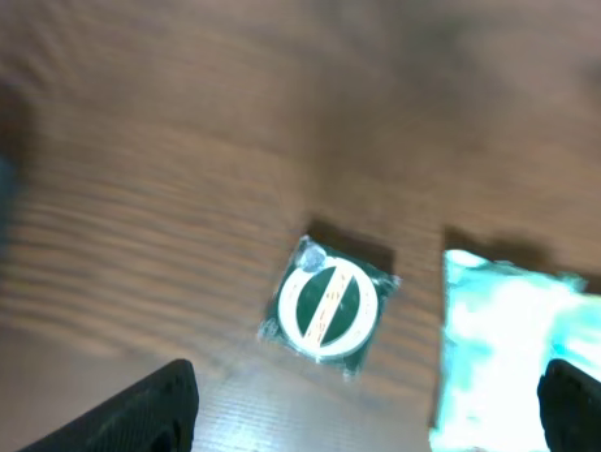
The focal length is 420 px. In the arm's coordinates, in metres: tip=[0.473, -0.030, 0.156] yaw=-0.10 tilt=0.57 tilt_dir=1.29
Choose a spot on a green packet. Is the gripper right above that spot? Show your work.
Green packet: at (333, 291)
Going straight down, the gripper lands at: (334, 320)
Offset right in the picture: about -0.001 m
Offset up in the picture: about 0.017 m
Picture right, in the arm's axes = (cos(yaw), sin(yaw)) = (cos(-0.10), sin(-0.10)) = (0.995, -0.100)
Picture up, in the arm's axes = (-sin(yaw), cos(yaw)) = (0.100, 0.995)
Move = offset right * picture right + offset up * picture up = -0.001 * (0.995, -0.100) + 0.017 * (0.100, 0.995) = (0.001, 0.017) m
New position = tip + move = (0.473, -0.030) + (0.001, 0.017) = (0.474, -0.013) m
Distance to move = sqrt(0.001^2 + 0.017^2) = 0.017 m
Lined up (within 0.02 m)? 0.017 < 0.02, so yes
